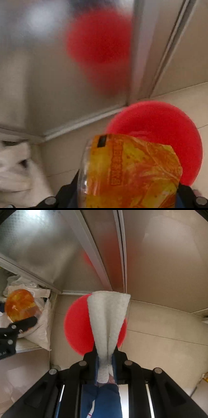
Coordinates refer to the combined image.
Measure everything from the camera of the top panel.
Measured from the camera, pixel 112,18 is 15 centimetres away.
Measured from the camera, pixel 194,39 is 22 centimetres away.
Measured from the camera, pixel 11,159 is 34 centimetres away.
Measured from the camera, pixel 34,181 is 37 centimetres away.
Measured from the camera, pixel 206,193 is 39 centimetres away.
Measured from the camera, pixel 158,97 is 51 centimetres away.
